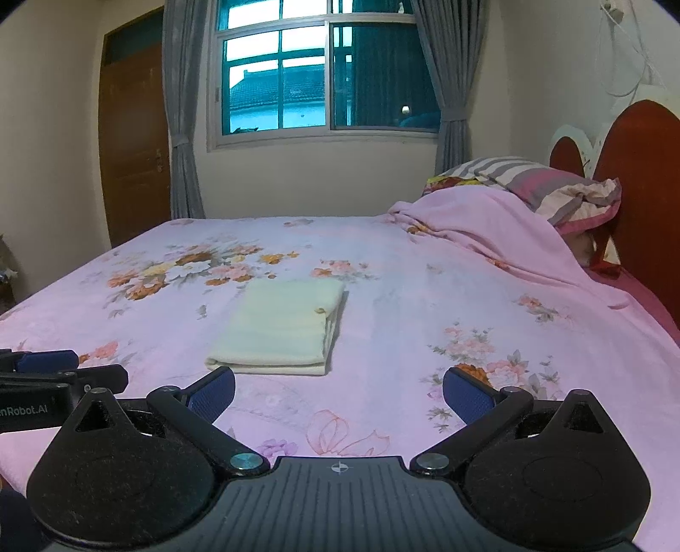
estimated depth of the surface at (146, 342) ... 49 cm
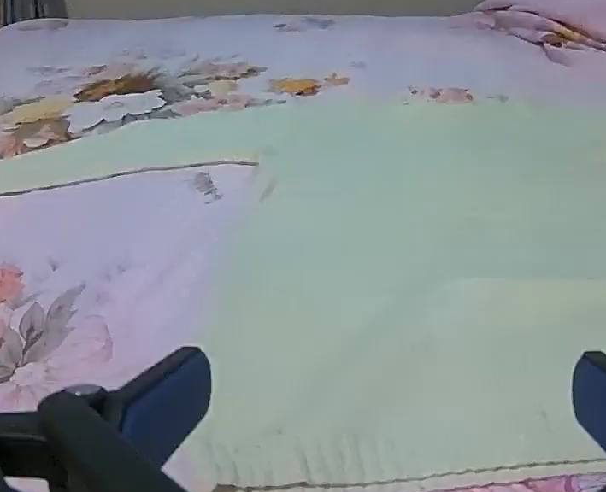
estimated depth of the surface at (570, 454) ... 29 cm
